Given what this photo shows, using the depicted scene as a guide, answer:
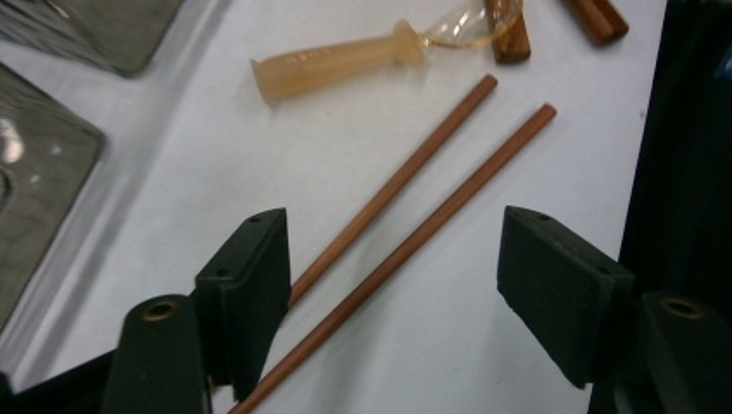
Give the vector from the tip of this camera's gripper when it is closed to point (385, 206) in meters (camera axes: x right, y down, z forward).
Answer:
(-0.001, -0.008, 0.054)

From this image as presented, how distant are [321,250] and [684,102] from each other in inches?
7.36

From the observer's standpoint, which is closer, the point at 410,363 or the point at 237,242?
the point at 237,242

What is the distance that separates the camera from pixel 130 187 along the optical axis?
17.3 centimetres

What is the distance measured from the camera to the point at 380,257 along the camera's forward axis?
0.533 ft

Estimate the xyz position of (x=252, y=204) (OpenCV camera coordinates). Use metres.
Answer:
(-0.051, -0.001, 0.170)

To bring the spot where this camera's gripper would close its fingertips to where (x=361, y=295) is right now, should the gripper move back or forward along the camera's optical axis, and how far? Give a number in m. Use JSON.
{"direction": "forward", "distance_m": 0.044}

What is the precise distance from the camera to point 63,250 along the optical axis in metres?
0.17

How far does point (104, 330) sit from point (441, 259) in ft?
0.48

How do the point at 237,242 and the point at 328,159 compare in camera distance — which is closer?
the point at 237,242

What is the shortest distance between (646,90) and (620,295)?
0.17 metres

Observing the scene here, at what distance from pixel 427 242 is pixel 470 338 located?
0.04m

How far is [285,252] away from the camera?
95 mm

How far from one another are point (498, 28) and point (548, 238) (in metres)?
0.14

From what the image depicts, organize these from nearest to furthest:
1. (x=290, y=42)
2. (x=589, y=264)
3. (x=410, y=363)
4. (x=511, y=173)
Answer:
1. (x=589, y=264)
2. (x=410, y=363)
3. (x=511, y=173)
4. (x=290, y=42)

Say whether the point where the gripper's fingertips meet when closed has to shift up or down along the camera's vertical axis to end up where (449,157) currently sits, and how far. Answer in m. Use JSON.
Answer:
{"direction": "up", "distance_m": 0.031}

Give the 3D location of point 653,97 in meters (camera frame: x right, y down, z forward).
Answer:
(0.140, -0.054, 0.181)

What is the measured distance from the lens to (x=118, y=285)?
0.16m

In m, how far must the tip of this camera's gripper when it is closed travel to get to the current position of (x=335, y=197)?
0.06

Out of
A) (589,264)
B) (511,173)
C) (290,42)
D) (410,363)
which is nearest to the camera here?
(589,264)

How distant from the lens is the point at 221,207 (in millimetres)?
170

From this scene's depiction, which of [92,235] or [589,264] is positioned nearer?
[589,264]

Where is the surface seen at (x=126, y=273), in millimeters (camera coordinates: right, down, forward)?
(-104, 29, 162)

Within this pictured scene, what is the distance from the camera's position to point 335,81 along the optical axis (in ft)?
0.61

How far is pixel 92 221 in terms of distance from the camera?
16.9 centimetres

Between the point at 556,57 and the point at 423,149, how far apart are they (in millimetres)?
86

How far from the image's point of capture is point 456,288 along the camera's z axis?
0.16m
